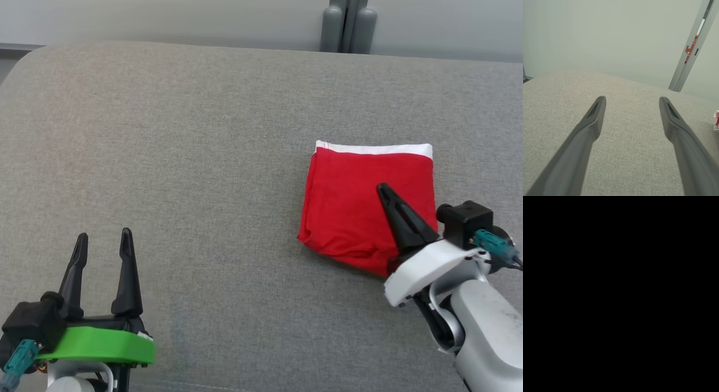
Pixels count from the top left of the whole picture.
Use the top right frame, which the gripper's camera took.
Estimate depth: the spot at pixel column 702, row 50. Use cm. about 64.6 centimetres
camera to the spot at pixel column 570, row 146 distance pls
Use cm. about 6.7 centimetres
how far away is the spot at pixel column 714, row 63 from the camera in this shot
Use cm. about 66.5 centimetres
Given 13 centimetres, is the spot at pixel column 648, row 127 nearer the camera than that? no
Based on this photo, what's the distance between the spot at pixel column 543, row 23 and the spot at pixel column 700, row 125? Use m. about 0.904 metres
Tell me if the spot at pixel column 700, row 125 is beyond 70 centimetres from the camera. no
